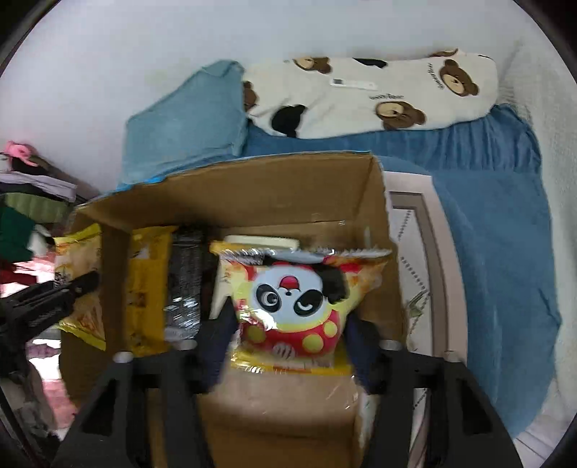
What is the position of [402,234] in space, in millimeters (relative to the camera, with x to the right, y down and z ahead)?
(124, -10, 218)

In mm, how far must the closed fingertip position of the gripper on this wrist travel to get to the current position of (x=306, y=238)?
94

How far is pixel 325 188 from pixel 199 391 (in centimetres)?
14.5

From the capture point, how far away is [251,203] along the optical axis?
0.175 m

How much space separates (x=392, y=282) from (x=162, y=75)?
1.116 m

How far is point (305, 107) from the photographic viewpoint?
640 millimetres

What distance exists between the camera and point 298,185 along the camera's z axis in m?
0.151

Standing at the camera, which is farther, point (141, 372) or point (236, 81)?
point (236, 81)

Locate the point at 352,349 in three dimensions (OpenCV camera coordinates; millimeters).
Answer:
(27, 44, 82)

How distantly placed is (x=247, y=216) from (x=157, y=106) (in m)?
1.047

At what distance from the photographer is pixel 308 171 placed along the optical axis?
0.139 m

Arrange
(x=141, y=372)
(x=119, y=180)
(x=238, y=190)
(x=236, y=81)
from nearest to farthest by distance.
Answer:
(x=141, y=372)
(x=238, y=190)
(x=236, y=81)
(x=119, y=180)

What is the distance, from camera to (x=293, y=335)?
92 millimetres

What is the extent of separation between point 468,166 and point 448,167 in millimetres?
83

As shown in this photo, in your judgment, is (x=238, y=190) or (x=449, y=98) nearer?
(x=238, y=190)

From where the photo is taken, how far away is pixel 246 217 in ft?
0.648

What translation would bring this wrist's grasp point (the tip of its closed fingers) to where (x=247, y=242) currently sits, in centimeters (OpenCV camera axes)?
(-4.0, -3.8, 8.1)

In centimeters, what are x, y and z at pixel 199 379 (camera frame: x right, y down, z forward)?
(-3.0, 4.7, 6.1)

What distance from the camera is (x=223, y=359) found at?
0.078m

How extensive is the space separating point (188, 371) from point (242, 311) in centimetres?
4.0

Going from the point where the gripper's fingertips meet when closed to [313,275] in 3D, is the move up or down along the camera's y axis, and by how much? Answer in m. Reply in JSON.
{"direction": "up", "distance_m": 0.023}

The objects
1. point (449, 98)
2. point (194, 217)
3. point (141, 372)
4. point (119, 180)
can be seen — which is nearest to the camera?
point (141, 372)

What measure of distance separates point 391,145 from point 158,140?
3.071 ft

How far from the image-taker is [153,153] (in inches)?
31.50

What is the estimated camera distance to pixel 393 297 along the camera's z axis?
0.353 ft

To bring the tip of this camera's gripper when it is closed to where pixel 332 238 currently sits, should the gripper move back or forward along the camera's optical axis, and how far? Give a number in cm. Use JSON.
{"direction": "forward", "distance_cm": 7.9}

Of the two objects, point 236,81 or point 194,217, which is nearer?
point 194,217
